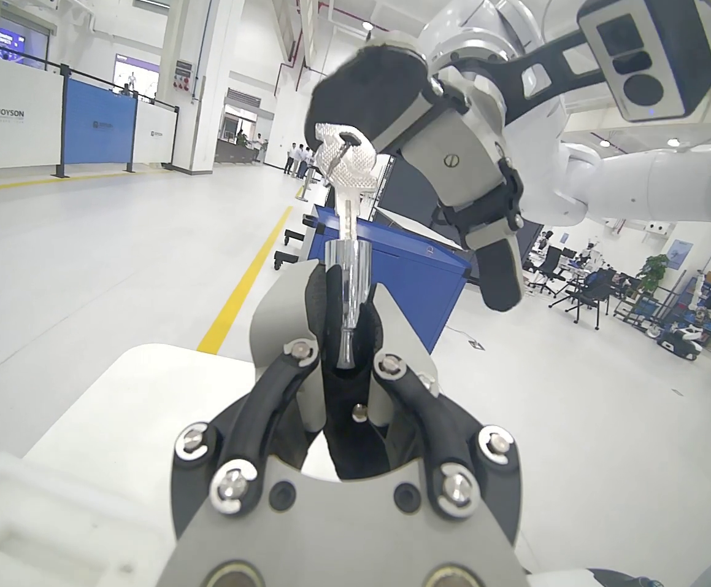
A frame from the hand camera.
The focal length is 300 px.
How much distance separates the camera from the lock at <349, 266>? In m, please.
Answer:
Approximately 0.114 m.
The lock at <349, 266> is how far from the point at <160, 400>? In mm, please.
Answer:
~440 mm
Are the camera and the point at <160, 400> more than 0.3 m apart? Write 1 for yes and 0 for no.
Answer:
1
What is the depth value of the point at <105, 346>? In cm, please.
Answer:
It's roughly 121.5 cm from the lens.
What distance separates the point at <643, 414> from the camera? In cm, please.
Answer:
235.8 cm, roughly.
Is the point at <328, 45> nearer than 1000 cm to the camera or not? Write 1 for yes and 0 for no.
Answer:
1
